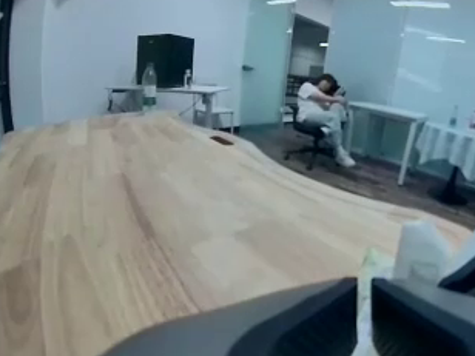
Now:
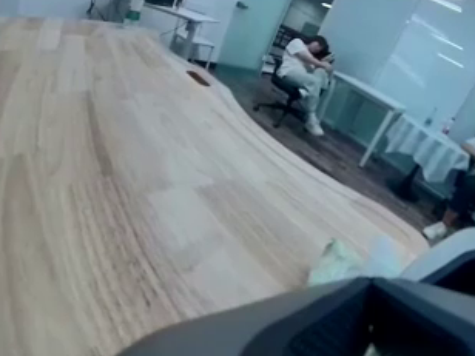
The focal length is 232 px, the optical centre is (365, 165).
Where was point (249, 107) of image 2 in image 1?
[278, 156]
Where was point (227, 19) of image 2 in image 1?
[238, 84]
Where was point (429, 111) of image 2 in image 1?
[451, 111]
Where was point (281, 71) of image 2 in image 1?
[300, 117]
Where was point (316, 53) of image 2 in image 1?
[327, 90]
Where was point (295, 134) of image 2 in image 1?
[329, 171]
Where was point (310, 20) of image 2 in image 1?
[314, 63]
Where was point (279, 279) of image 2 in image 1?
hidden
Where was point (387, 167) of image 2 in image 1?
[426, 178]
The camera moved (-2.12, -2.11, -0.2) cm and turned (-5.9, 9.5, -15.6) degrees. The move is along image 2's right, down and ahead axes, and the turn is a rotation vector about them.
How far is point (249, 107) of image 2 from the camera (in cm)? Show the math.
Match in image 1: (278, 156)
Lens distortion: too large to triangulate
Depth by eye ≈ 246.2 cm
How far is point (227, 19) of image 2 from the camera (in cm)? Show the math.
Match in image 1: (238, 84)
Lens distortion: too large to triangulate
Depth by eye ≈ 265.3 cm
